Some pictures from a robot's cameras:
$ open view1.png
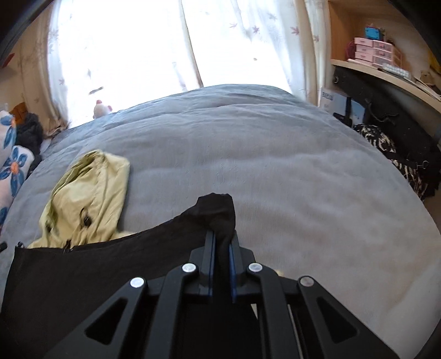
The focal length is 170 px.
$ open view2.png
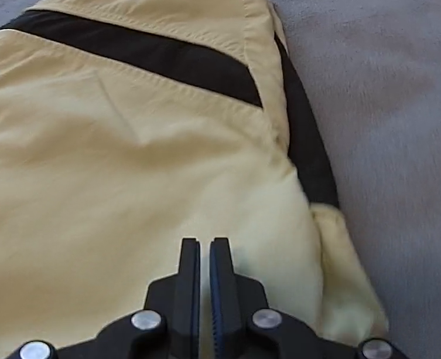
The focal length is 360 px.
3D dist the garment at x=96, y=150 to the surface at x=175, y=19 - 4 inches.
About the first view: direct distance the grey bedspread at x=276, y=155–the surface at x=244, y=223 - 7 inches.
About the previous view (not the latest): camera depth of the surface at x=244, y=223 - 9 inches.
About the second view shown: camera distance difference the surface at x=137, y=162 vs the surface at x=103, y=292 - 1 inch.
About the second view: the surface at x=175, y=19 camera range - 9 inches.
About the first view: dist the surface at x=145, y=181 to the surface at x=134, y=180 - 1 inch.
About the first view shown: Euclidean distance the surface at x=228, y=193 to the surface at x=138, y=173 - 8 inches.
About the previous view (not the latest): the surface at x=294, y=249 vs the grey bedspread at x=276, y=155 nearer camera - The surface at x=294, y=249.
